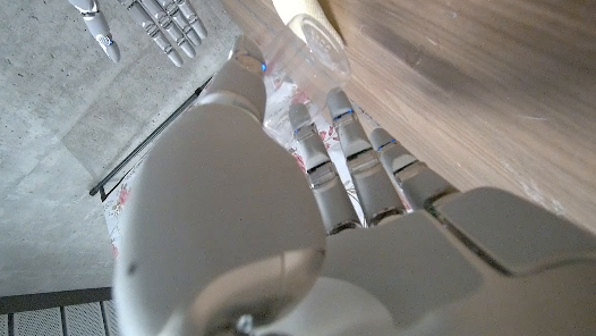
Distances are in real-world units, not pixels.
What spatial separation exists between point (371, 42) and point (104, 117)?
3.283 feet

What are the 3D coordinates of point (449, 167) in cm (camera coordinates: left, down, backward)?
(-14.7, 0.0, -25.0)

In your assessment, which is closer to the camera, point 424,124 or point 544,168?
point 544,168

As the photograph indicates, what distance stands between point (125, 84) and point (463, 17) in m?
1.001

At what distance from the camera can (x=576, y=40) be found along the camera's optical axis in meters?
0.093

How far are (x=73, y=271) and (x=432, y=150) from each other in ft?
5.653

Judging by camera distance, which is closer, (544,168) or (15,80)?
(544,168)

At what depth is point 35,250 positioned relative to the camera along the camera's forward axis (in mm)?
1055

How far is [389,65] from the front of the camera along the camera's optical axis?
21.2 cm

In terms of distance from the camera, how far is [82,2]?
0.934 feet

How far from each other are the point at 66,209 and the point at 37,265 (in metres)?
0.353

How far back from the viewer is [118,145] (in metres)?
0.968

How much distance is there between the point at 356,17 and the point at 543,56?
13.0 cm

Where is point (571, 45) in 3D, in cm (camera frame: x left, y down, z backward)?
(-9.9, -4.1, -9.5)

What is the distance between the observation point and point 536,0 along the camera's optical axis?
9.5 cm

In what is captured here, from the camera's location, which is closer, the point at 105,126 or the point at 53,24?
the point at 53,24

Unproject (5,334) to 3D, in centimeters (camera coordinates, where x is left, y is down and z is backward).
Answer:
(126.6, 65.9, -104.7)

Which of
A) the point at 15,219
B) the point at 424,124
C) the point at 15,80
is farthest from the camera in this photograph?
the point at 15,219

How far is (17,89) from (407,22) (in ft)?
3.333

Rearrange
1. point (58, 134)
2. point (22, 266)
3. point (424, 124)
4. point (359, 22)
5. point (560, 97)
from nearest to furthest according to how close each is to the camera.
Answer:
1. point (560, 97)
2. point (359, 22)
3. point (424, 124)
4. point (58, 134)
5. point (22, 266)

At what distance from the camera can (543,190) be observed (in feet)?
0.531

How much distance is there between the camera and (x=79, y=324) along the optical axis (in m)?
1.282

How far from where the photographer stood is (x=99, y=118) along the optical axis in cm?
86.5
